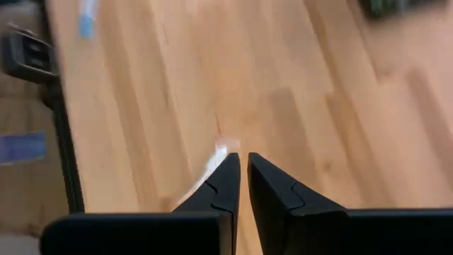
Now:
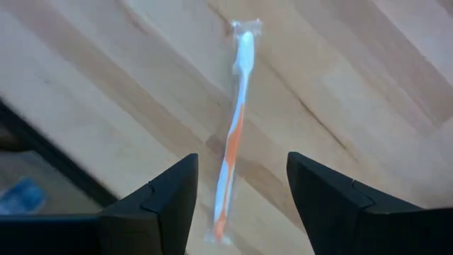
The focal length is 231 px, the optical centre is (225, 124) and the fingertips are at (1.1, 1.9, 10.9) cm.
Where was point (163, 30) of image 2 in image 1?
[180, 113]
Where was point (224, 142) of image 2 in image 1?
[171, 207]
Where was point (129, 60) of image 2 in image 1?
[149, 117]
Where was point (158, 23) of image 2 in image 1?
[180, 107]
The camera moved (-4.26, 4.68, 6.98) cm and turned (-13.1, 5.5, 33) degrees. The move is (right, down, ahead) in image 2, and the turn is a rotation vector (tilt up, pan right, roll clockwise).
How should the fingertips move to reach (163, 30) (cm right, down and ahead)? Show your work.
In image 1: (180, 113)
Lens distortion: small
Corrected for the turn = (180, 113) rotated by (13.1, -5.5, -33) degrees = (142, 95)
Parallax in y = 95 - 30 = 65 px
Pixels from centre = 95 - 124 = -29 px
Depth = (focal length * move down - pixels from centre * move ahead) / parallax = (231 * 4.68 - (-29) * 6.98) / 65 = (1081.08 - (-202.42)) / 65 = 1283.5 / 65 = 19.7 cm
Right of the camera = (x - centre x) * depth / focal length = (163 - 225) * 19.7 / 231 = -5.3 cm
Down from the camera = (y - centre y) * depth / focal length = (30 - 124) * 19.7 / 231 = -8.0 cm
From the fingertips = (right, down, depth) - fingertips = (-5.3, -8.0, 19.7) - (1.1, 1.9, 10.9) = (-6.4, -9.9, 8.8) cm
Is that point where the fingertips would close? no
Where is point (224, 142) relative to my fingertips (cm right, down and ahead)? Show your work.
In image 1: (171, 207)
Lens distortion: small
Corrected for the turn = (171, 207) rotated by (13.1, -5.5, -33) degrees = (190, 175)
Parallax in x = 190 - 224 = -34 px
Pixels from centre = 190 - 225 = -35 px
Depth = (focal length * move right - pixels from centre * move ahead) / parallax = (231 * (-4.26) - (-35) * 6.98) / (-34) = (-984.06 - (-244.3)) / (-34) = -739.76 / (-34) = 21.8 cm
Right of the camera = (x - centre x) * depth / focal length = (224 - 225) * 21.8 / 231 = -0.1 cm
Down from the camera = (y - centre y) * depth / focal length = (142 - 124) * 21.8 / 231 = 1.7 cm
From the fingertips = (right, down, depth) - fingertips = (-0.1, 1.7, 21.8) - (1.1, 1.9, 10.9) = (-1.2, -0.2, 10.9) cm
Is that point where the fingertips would close? no
